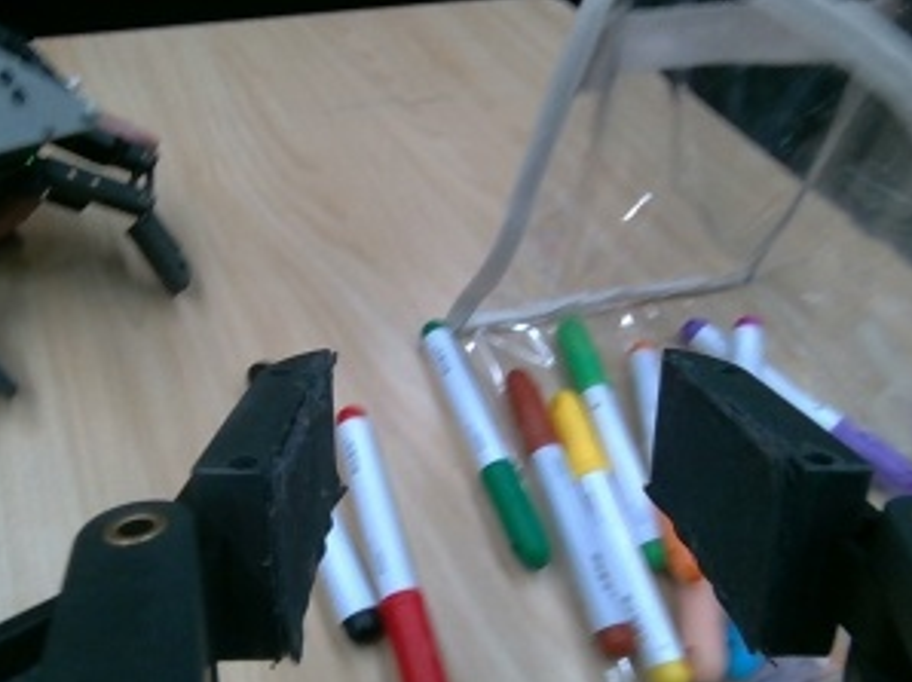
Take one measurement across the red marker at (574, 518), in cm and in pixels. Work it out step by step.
True span ≈ 13.1 cm
Edges: (520, 372), (625, 656)
Span in pixels = √((625 - 520)² + (656 - 372)²) = 303 px
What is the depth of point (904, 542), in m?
0.062
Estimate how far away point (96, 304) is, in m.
0.339
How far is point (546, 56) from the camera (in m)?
0.586
